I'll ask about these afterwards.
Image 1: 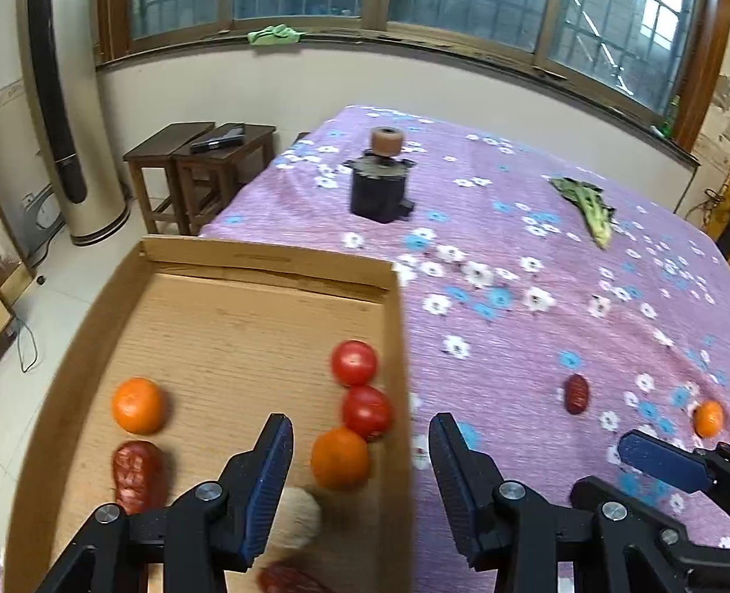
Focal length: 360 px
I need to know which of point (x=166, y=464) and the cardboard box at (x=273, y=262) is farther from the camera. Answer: cardboard box at (x=273, y=262)
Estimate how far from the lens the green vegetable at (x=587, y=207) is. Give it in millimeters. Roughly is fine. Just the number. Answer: 441
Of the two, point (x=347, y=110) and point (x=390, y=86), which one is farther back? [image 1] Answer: point (x=390, y=86)
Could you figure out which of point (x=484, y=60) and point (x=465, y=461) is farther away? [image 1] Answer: point (x=484, y=60)
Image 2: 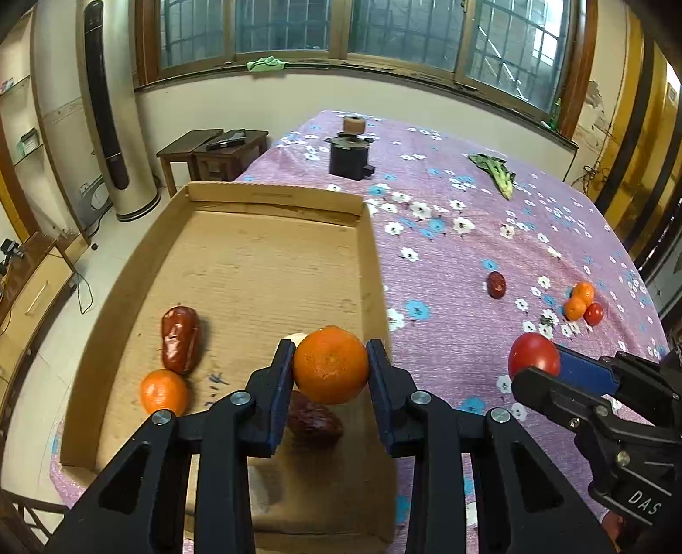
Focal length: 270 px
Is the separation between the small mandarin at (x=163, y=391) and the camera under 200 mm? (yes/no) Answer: yes
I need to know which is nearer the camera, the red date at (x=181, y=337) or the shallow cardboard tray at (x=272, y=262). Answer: red date
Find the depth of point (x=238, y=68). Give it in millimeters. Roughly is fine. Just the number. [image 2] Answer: 1046
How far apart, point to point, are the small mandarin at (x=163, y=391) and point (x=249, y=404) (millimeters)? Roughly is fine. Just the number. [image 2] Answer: 97
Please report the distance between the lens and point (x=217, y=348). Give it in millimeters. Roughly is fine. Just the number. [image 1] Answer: 225
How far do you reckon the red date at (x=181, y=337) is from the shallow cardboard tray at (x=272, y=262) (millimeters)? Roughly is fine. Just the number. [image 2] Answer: 113
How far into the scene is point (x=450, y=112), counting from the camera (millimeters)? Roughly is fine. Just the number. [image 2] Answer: 1072
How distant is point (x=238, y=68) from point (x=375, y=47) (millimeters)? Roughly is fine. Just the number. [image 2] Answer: 737
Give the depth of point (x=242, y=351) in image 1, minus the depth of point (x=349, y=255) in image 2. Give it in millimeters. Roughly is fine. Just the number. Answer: -39
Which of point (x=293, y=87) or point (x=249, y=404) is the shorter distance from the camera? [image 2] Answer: point (x=249, y=404)
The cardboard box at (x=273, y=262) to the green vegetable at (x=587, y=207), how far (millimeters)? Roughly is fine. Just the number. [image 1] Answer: 445
